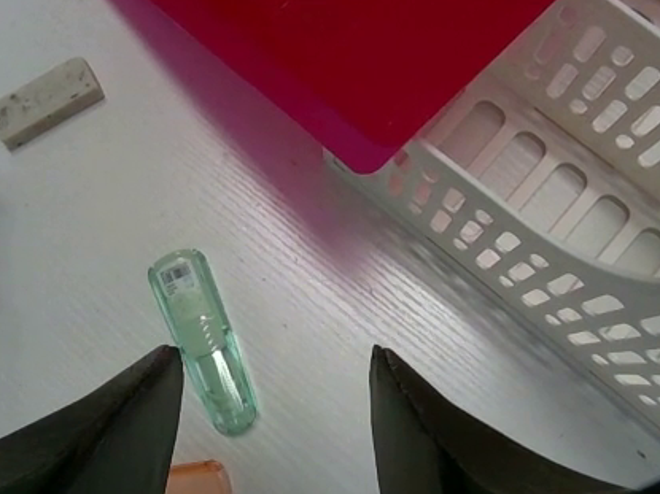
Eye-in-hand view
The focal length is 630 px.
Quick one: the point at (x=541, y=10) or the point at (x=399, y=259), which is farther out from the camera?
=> That would be the point at (x=399, y=259).
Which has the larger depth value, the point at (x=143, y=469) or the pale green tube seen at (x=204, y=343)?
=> The pale green tube seen at (x=204, y=343), it's more distant.
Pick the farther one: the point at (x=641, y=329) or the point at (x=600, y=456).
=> The point at (x=600, y=456) is deeper.
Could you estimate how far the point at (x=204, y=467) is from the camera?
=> Maybe 26.2 centimeters.
